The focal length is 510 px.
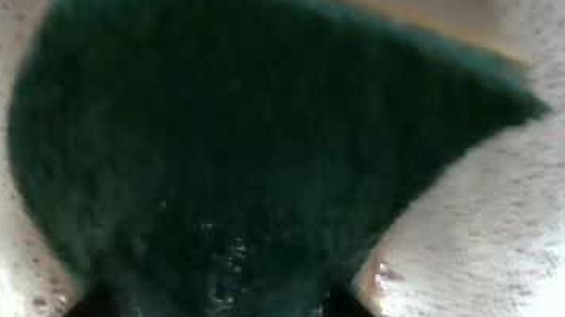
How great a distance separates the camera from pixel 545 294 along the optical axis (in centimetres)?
11.5

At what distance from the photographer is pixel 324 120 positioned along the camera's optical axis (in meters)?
0.08

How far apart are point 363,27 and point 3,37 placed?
0.198 ft

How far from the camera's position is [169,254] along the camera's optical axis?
0.281ft

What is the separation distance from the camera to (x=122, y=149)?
0.08m

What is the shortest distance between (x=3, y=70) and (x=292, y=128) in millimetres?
51

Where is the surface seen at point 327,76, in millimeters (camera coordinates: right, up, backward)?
(7, 13, -82)

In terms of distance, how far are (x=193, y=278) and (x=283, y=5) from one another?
0.05 m

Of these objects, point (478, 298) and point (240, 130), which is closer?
point (240, 130)

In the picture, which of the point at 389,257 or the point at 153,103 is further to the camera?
the point at 389,257

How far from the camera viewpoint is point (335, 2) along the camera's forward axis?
0.09m

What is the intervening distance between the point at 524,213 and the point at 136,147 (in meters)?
0.08

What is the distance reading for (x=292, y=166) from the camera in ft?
0.28

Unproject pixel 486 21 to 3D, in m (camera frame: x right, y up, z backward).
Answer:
(0.035, 0.024, -0.093)

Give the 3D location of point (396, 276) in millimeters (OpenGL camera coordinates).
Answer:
(23, -24, -108)

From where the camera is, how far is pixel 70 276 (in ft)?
0.31

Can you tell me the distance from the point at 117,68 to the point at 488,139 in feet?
0.22

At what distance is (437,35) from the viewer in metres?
0.09

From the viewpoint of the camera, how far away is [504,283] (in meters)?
0.11

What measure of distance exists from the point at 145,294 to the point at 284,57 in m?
0.05
